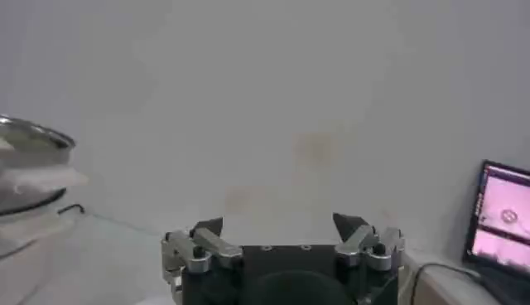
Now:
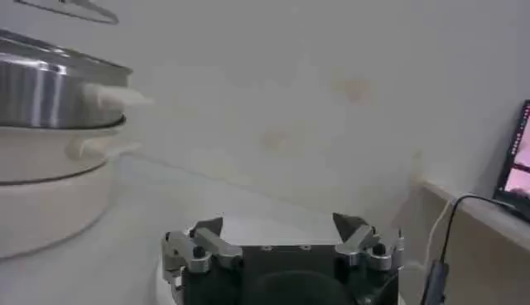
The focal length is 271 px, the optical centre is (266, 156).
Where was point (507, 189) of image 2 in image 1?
[474, 252]
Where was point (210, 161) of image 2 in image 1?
[173, 221]
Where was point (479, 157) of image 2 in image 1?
[446, 216]
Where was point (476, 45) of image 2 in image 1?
[429, 110]
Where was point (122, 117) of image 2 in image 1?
[59, 191]
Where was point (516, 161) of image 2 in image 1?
[480, 222]
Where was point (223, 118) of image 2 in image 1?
[186, 178]
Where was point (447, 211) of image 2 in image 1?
[410, 280]
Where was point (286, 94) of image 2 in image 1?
[248, 156]
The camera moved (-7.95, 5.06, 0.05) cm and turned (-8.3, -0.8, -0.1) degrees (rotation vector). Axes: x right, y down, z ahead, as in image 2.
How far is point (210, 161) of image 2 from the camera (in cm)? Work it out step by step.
In image 1: (173, 221)
Lens distortion: small
With the camera's turn undone = (173, 221) rotated by (8.3, 0.8, 0.1) degrees = (179, 180)
Shift in x = 179 - 210 = -31 px
Pixels from centre = 179 - 266 = -87 px
Depth = (focal length * move right - pixels from centre * move ahead) / shift = (271 * (-7.95) - (-87) * 0.05) / (-31) = (-2154.45 - (-4.35)) / (-31) = -2150.1 / (-31) = 69.4 cm
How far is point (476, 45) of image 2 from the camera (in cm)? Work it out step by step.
In image 1: (429, 110)
Lens distortion: small
With the camera's turn undone = (429, 110) rotated by (8.3, 0.8, 0.1) degrees = (440, 68)
Shift in x = 440 - 476 = -36 px
Pixels from centre = 440 - 266 = 174 px
Depth = (focal length * move right - pixels from centre * move ahead) / shift = (271 * (-7.95) - 174 * 0.05) / (-36) = (-2154.45 - 8.7) / (-36) = -2163.15 / (-36) = 60.1 cm
